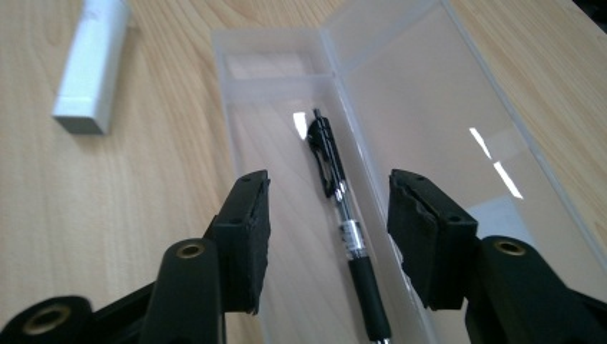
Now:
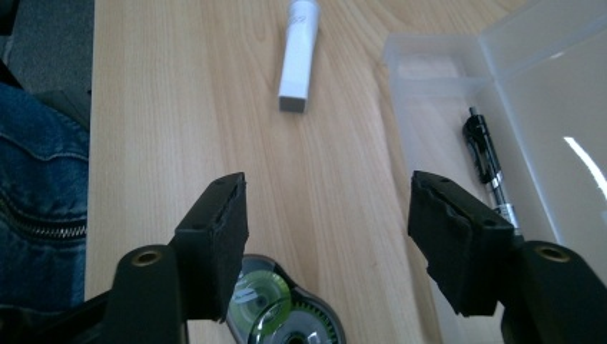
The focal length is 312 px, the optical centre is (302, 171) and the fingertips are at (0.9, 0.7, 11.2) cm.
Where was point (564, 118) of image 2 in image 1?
[410, 115]
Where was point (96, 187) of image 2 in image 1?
out of view
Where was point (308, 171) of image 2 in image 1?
[106, 209]
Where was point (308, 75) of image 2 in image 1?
[99, 87]
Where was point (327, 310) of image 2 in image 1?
out of view
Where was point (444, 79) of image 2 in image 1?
[284, 79]
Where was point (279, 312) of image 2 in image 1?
out of view
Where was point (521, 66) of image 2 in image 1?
[362, 60]
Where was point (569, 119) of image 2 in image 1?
[413, 116]
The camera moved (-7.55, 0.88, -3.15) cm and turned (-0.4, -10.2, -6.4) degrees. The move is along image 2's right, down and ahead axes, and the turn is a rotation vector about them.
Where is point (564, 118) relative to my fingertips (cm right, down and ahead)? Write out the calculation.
Match in image 1: (410, 115)
Lens distortion: small
Corrected for the turn = (410, 115) rotated by (0.4, 10.2, 6.4) degrees = (484, 125)
Disparity in x = 484 - 564 = -80 px
Pixels from centre = 484 - 302 = 182 px
Depth = (focal length · move right - pixels from centre · move ahead) / disparity = (312 · (-7.55) - 182 · (-3.15)) / (-80) = (-2355.6 - (-573.3)) / (-80) = -1782.3 / (-80) = 22.3 cm
Right of the camera ≈ 18.9 cm
Down from the camera ≈ -3.9 cm
Offset = (right, down, depth) - fingertips = (18.9, -3.9, 22.3) - (0.9, 0.7, 11.2) = (18.0, -4.6, 11.1) cm
Between the fingers? no
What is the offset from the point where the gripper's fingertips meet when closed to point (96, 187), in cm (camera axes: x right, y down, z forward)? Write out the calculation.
Match in image 1: out of view, so can't triangulate
Depth by eye ≈ 19.0 cm
Right of the camera ≈ -12.7 cm
Down from the camera ≈ 0.9 cm
Offset = (right, down, depth) - fingertips = (-12.7, 0.9, 19.0) - (0.9, 0.7, 11.2) = (-13.6, 0.2, 7.8) cm
Between the fingers? no
